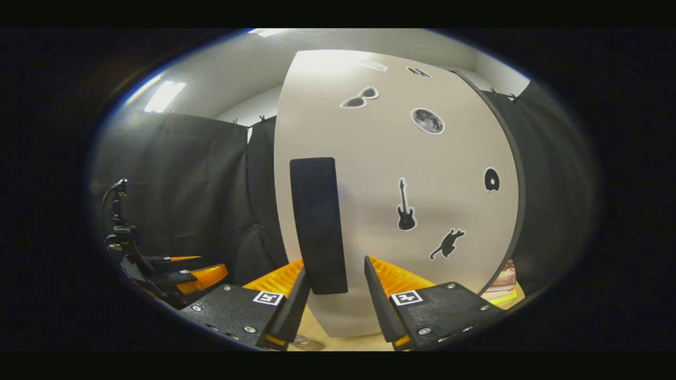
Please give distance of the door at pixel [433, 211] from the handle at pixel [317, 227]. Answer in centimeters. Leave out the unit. 11.8
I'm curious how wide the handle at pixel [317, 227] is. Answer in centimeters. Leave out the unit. 3.5
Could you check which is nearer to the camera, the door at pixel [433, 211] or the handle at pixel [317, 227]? handle
